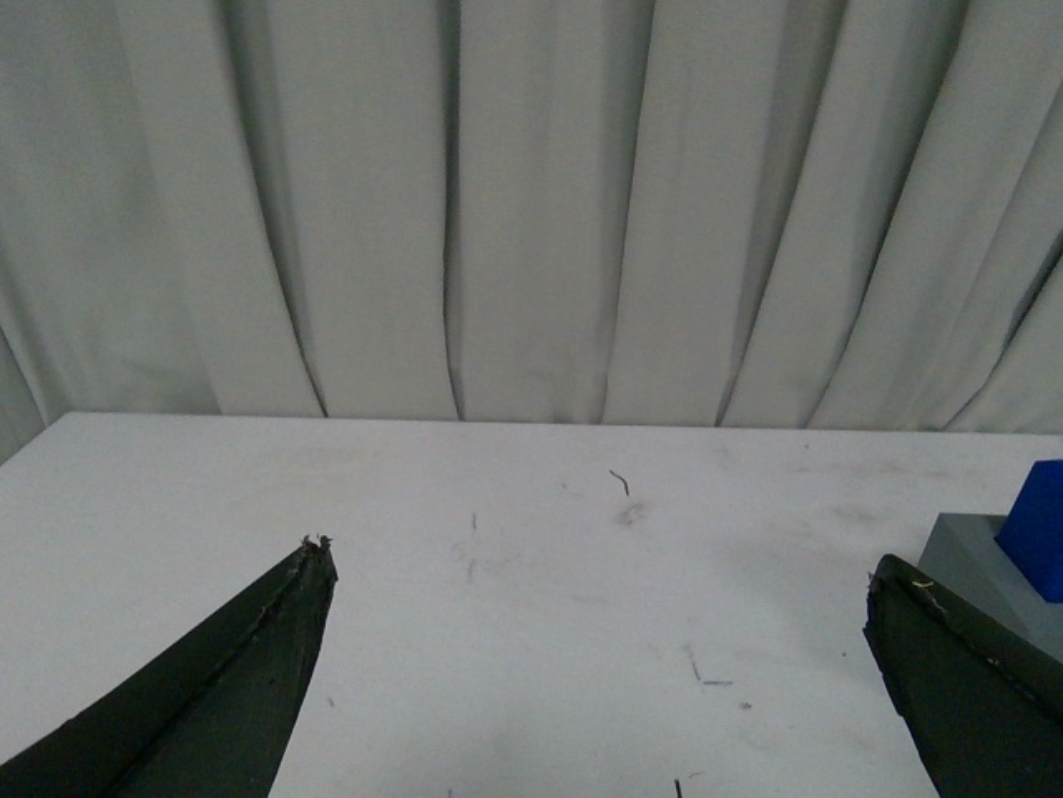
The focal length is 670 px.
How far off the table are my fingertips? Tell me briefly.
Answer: The fingertips are 267 millimetres off the table.
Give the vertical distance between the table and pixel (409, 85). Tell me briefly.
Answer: Measured up from the table, pixel (409, 85) is at 289 millimetres.
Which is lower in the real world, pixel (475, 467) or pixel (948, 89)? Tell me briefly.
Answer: The one that's lower is pixel (475, 467).
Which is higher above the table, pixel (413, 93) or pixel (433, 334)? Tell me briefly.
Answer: The one that's higher is pixel (413, 93).
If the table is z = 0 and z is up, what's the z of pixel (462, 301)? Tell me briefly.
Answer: Pixel (462, 301) is 129 millimetres above the table.
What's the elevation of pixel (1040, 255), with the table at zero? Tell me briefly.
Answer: Relative to the table, the height of pixel (1040, 255) is 183 millimetres.
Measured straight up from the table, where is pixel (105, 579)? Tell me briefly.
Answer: Relative to the table, the height of pixel (105, 579) is 0 millimetres.
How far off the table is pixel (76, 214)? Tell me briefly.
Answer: Measured up from the table, pixel (76, 214) is at 192 millimetres.
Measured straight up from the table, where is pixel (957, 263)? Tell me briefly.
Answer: Measured up from the table, pixel (957, 263) is at 178 millimetres.
